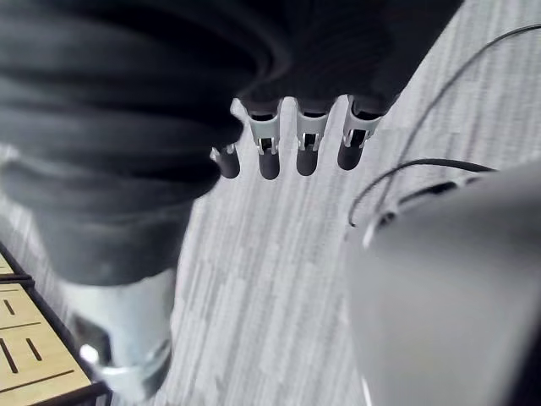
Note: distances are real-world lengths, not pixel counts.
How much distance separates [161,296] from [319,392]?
2.170 feet

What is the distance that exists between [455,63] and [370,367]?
614mm

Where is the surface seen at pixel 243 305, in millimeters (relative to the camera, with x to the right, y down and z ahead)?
(-55, 260, 717)

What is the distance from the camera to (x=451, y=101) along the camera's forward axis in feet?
1.664

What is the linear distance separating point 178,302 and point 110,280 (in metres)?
0.874

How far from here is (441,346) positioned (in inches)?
4.79

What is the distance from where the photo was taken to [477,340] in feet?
0.364

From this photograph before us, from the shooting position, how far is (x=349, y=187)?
23.56 inches

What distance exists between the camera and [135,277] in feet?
0.207

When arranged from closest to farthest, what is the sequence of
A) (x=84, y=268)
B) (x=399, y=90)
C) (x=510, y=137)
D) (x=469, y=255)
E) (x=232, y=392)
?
(x=84, y=268)
(x=399, y=90)
(x=469, y=255)
(x=510, y=137)
(x=232, y=392)

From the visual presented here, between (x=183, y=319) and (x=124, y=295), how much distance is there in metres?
0.866

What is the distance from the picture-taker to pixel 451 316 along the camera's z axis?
0.121m

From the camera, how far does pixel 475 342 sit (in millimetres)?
111

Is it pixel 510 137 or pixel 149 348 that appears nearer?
pixel 149 348

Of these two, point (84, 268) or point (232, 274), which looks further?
point (232, 274)

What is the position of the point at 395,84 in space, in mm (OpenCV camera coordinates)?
(43, -42, 83)

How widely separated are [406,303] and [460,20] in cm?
65.4

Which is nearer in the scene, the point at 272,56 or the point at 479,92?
the point at 272,56

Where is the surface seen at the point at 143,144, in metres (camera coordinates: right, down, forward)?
(-0.023, -0.013, 0.050)

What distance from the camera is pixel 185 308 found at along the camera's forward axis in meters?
0.835

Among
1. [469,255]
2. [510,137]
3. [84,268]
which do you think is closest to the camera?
[84,268]

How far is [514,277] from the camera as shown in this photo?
0.349ft

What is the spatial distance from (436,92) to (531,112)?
0.160 meters
